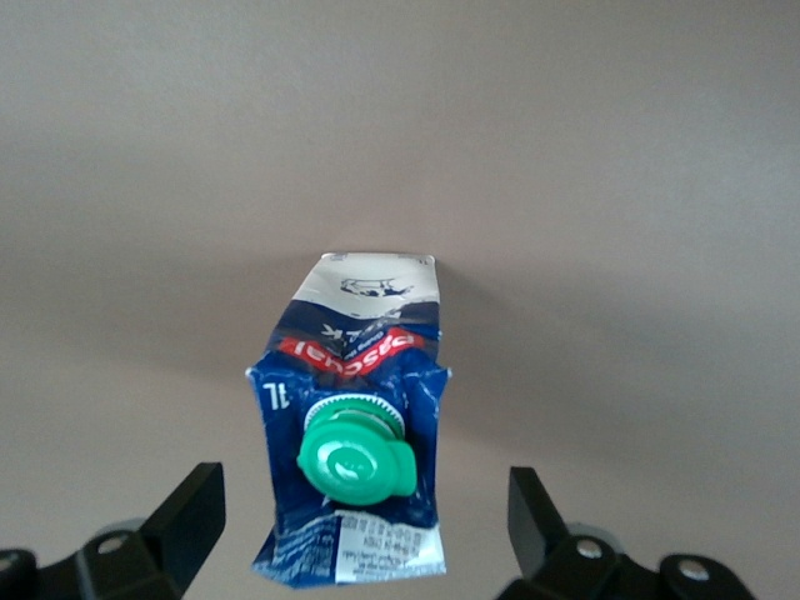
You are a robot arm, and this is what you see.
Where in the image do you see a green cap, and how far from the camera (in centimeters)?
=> (356,460), 13.8 centimetres
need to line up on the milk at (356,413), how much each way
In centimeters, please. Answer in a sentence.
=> You point straight at the milk at (356,413) after moving 0.3 centimetres to the left and 3.0 centimetres up.
